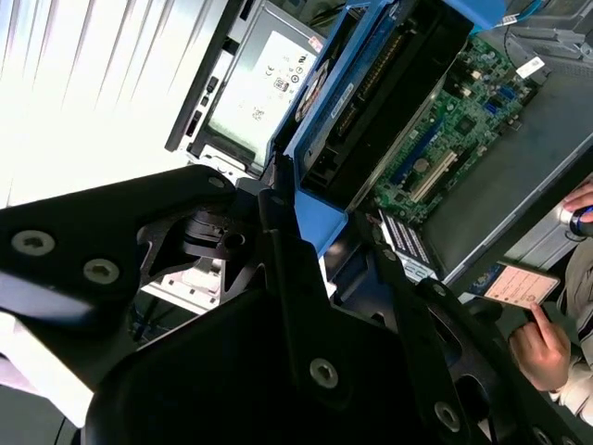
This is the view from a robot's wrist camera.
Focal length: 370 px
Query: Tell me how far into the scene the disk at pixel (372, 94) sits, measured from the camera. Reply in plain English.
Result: 13.1cm from the camera.
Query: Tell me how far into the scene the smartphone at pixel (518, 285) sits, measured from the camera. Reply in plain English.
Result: 61.8cm from the camera.
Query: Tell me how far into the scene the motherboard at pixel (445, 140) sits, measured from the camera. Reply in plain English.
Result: 48.8cm from the camera.
